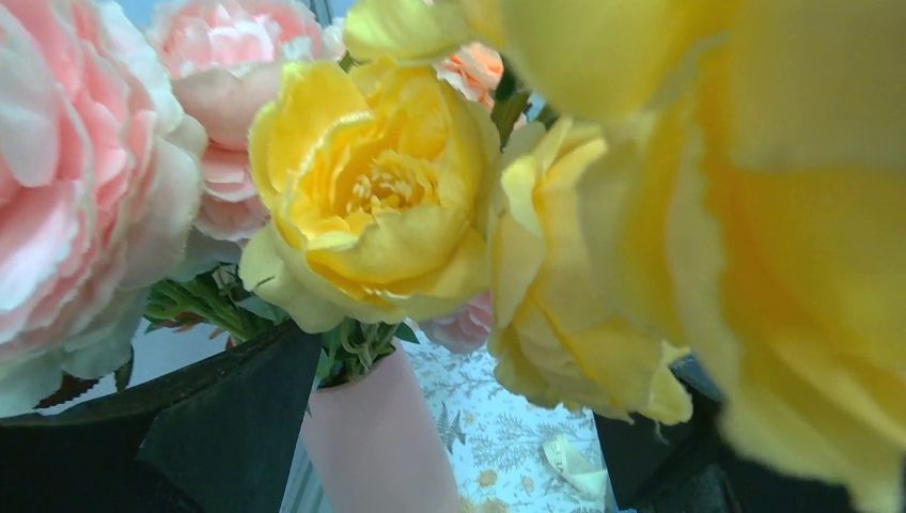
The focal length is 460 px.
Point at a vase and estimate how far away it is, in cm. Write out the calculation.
Location: (378, 456)
Edge pixels: (315, 471), (434, 422)
Size in pixels = sqrt((434 - 315)^2 + (471 - 422)^2) = 129 px
Physical size ≈ 10.5 cm
Distance from the camera = focal length * physical size / size in pixels = 460 * 10.5 / 129 = 37.4 cm
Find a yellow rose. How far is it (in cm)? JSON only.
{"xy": [372, 144], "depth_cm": 8.5}
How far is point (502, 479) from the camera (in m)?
0.52
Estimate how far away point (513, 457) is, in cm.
53.4
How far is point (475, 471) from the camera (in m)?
0.53
